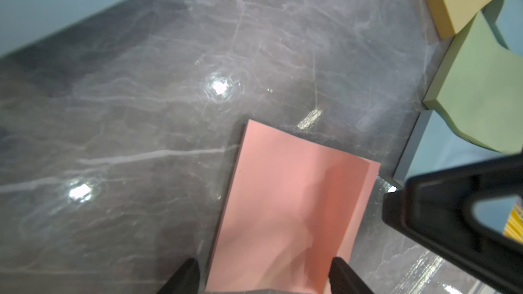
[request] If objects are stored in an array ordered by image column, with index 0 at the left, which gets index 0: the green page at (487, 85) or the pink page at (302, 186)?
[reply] the pink page
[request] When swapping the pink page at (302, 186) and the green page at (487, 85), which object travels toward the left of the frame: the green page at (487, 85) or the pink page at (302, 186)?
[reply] the green page
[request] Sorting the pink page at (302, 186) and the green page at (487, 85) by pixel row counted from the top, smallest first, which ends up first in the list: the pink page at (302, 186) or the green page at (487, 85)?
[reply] the green page
